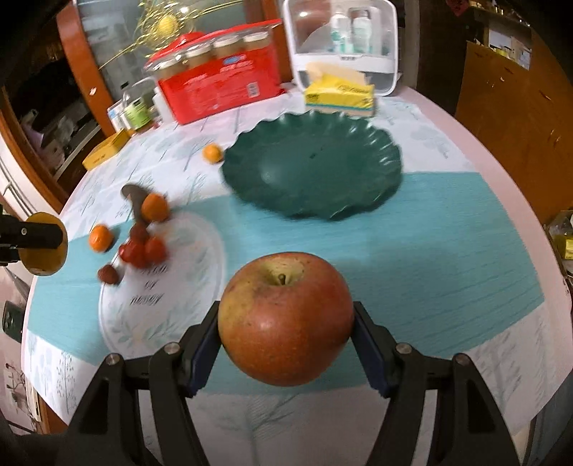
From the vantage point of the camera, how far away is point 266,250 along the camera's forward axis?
0.221 m

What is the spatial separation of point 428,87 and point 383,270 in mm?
3316

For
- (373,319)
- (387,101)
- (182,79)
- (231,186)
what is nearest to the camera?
(373,319)

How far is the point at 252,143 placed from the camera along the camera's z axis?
30.7cm

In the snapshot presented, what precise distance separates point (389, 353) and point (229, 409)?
148mm

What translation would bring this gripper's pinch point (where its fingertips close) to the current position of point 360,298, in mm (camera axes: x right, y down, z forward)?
(63, 9, 51)

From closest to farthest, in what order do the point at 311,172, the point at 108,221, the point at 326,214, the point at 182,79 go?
the point at 326,214, the point at 311,172, the point at 108,221, the point at 182,79

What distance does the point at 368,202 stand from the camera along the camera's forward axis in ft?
0.670

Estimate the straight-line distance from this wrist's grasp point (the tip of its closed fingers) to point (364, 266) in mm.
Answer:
99

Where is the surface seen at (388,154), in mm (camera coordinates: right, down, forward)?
(136, -124, 254)

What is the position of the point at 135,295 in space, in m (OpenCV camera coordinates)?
(-0.181, 0.058, 0.212)

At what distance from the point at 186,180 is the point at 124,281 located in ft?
0.598

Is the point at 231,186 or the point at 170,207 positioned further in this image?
the point at 170,207

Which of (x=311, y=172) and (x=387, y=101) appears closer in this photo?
(x=311, y=172)

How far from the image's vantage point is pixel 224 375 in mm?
159

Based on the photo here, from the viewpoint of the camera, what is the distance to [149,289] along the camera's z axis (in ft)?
0.704

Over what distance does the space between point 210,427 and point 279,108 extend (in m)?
0.540

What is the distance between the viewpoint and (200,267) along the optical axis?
221 mm

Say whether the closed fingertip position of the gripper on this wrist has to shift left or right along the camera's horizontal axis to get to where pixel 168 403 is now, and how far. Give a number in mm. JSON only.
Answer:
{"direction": "left", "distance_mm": 36}

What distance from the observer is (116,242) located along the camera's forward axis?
10.50 inches

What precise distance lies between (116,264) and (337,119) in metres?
0.411

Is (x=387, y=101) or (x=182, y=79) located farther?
(x=387, y=101)

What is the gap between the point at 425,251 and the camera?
0.631 feet

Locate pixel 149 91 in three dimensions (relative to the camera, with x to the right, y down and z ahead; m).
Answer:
(-0.441, -0.497, 0.461)

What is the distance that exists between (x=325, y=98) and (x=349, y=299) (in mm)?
400

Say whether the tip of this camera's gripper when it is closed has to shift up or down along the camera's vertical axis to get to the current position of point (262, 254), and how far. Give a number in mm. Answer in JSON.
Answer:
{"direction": "up", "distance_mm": 29}

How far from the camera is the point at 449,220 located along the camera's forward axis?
20.7 centimetres
